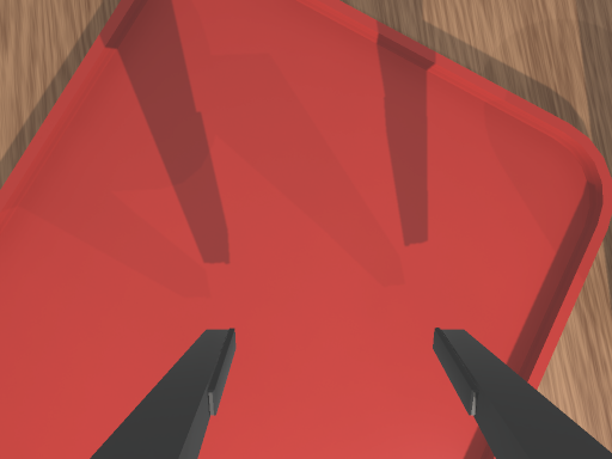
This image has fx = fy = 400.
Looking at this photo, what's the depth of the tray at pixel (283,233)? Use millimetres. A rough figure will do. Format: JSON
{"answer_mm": 163}
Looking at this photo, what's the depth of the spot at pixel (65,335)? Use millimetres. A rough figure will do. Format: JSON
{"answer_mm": 155}
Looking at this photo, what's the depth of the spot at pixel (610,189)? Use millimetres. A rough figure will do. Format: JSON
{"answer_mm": 165}
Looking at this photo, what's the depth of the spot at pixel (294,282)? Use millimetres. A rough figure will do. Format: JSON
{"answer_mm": 161}
